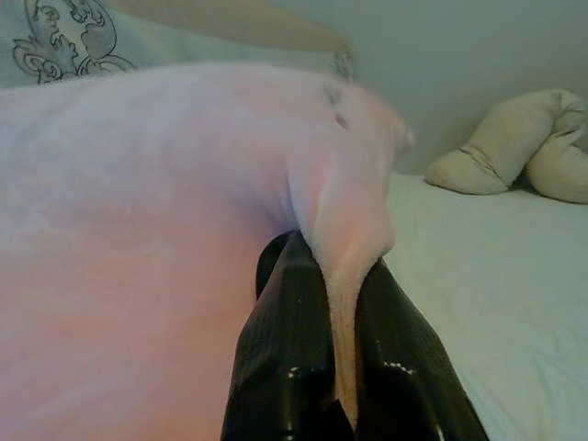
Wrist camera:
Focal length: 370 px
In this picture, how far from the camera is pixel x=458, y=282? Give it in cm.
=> About 58.0 cm
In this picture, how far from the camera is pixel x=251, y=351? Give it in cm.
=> About 6.0 cm
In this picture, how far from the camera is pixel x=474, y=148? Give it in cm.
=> About 111.2 cm
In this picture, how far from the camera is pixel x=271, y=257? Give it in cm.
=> About 8.6 cm
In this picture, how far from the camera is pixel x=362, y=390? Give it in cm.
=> About 6.1 cm
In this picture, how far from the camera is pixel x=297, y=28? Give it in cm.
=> About 94.6 cm
